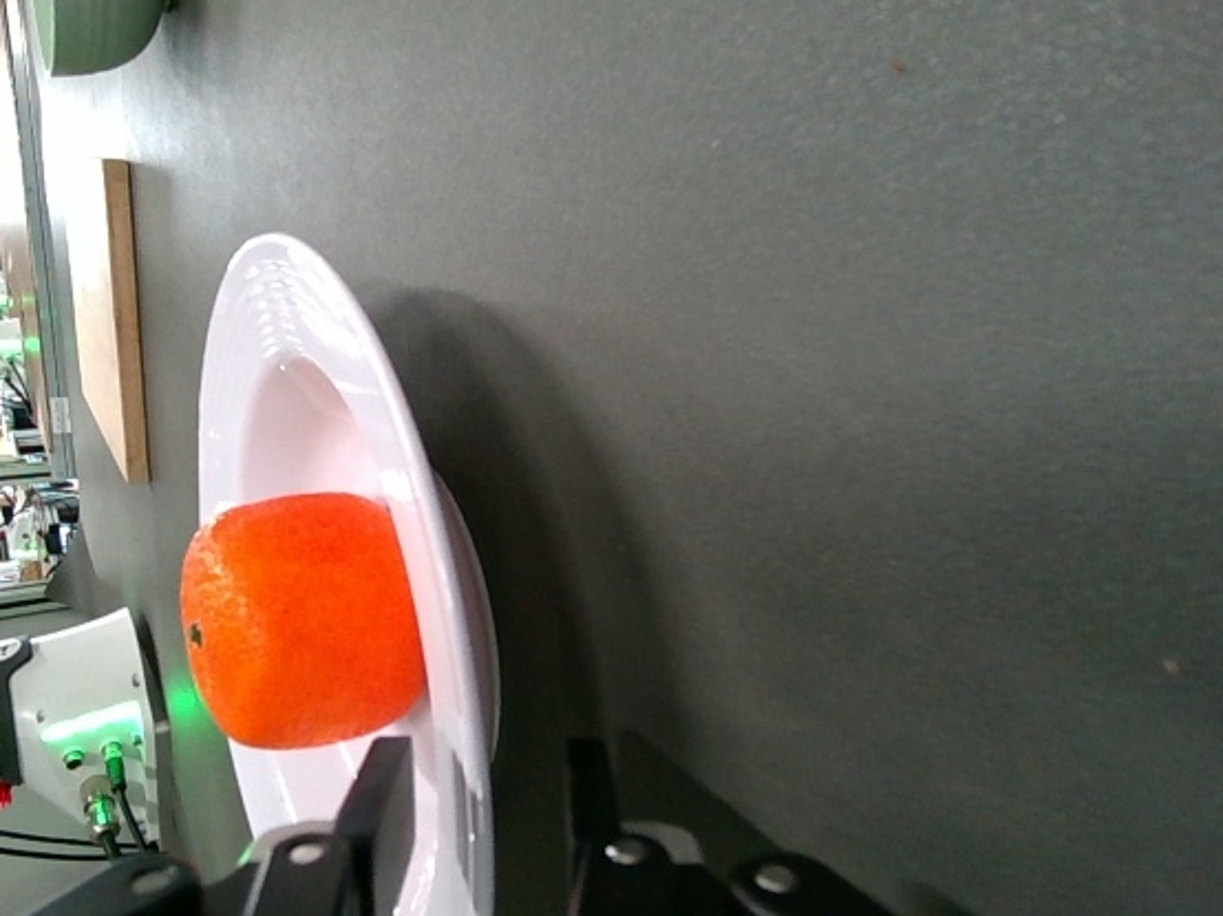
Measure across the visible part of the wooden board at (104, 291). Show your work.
Physical span ≈ 23.6 cm
Edges: (96, 162), (115, 460)
Span in pixels = √((115 - 96)² + (460 - 162)²) = 299 px
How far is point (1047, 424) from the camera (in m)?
0.093
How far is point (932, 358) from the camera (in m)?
0.104
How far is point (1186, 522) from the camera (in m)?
0.083
